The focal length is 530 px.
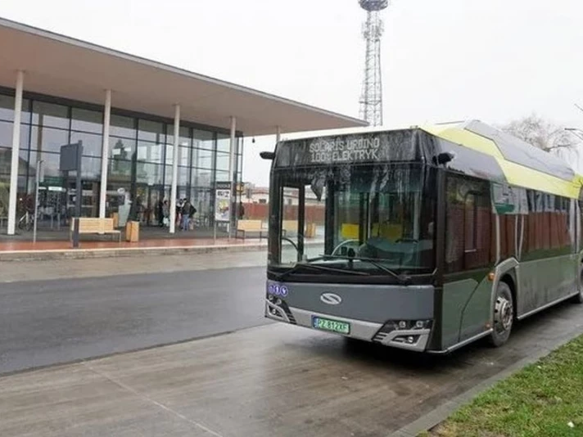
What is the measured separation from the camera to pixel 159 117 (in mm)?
29926

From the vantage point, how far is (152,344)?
6652 millimetres

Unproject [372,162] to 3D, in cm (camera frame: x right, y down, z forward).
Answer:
(91, -63, 597)

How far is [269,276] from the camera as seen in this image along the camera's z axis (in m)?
6.57

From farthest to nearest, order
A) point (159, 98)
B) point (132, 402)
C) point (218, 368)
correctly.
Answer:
point (159, 98) → point (218, 368) → point (132, 402)

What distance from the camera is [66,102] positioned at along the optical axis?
1021 inches

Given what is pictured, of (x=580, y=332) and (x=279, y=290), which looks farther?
(x=580, y=332)

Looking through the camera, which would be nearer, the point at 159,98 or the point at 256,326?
the point at 256,326

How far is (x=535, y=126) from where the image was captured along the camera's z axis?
5035 centimetres

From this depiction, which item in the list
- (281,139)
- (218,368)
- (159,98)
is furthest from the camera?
(159,98)

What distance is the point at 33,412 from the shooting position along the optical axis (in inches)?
167

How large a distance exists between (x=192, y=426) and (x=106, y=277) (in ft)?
30.2

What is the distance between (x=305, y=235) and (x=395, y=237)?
1.13m

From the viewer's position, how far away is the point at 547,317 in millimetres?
9714

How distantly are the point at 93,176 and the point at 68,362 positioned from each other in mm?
22894

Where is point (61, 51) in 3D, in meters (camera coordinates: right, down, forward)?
(-8.30, -6.02, 18.86)

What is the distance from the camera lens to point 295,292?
6.29 metres

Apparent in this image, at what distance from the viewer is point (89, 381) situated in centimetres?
511

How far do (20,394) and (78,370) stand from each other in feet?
2.67

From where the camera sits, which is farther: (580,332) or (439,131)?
(580,332)

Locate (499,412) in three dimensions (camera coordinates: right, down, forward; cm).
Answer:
(180, 167, 458)

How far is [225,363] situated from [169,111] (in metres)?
24.6

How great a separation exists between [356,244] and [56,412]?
351cm
